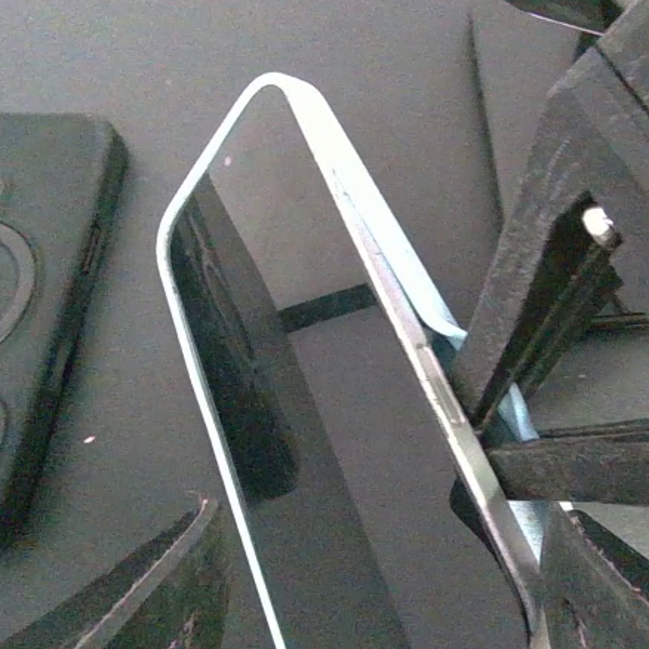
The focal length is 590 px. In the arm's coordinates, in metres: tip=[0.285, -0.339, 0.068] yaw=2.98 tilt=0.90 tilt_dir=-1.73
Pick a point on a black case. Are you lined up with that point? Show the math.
Black case: pixel (58, 165)
Going straight down, the gripper lands at: (388, 572)
Error right in the picture: about -0.113 m
Error up in the picture: about 0.126 m
Picture right, in the arm's axes = (cos(yaw), sin(yaw)) = (cos(2.98), sin(2.98)) = (-0.987, 0.161)
Picture up, in the arm's axes = (-sin(yaw), cos(yaw)) = (-0.161, -0.987)
Move = error right * picture right + error up * picture up = -0.113 * (-0.987, 0.161) + 0.126 * (-0.161, -0.987) = (0.091, -0.143) m
Goal = tip + move = (0.285, -0.339) + (0.091, -0.143) = (0.376, -0.482) m
Distance to move = sqrt(0.091^2 + (-0.143)^2) = 0.169 m
Lined up (within 0.02 m)? 0.169 >= 0.02, so no
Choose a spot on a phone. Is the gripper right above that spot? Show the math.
Phone: pixel (12, 194)
Going straight down, the gripper lands at: (388, 572)
Error right in the picture: about -0.125 m
Error up in the picture: about 0.113 m
Picture right, in the arm's axes = (cos(yaw), sin(yaw)) = (cos(2.98), sin(2.98)) = (-0.987, 0.161)
Picture up, in the arm's axes = (-sin(yaw), cos(yaw)) = (-0.161, -0.987)
Move = error right * picture right + error up * picture up = -0.125 * (-0.987, 0.161) + 0.113 * (-0.161, -0.987) = (0.105, -0.132) m
Goal = tip + move = (0.285, -0.339) + (0.105, -0.132) = (0.390, -0.471) m
Distance to move = sqrt(0.105^2 + (-0.132)^2) = 0.169 m
Lined up (within 0.02 m)? 0.169 >= 0.02, so no
